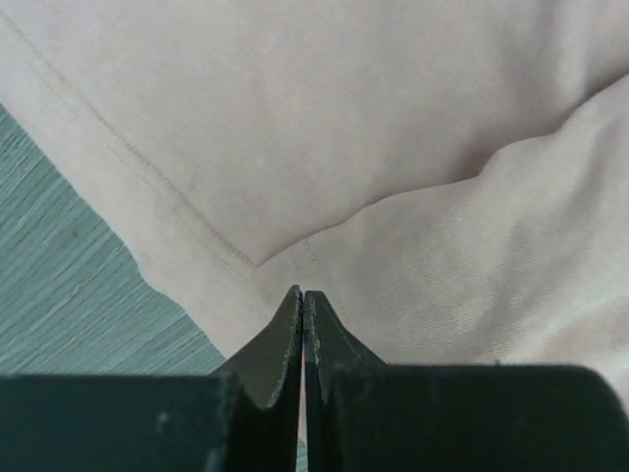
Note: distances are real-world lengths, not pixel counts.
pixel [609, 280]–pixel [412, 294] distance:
0.055m
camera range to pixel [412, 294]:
0.148m
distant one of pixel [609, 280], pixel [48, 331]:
pixel [48, 331]
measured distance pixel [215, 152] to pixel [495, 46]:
0.097m
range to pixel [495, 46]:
0.126m
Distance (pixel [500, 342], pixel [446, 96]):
0.074m
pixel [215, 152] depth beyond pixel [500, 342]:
0.028m
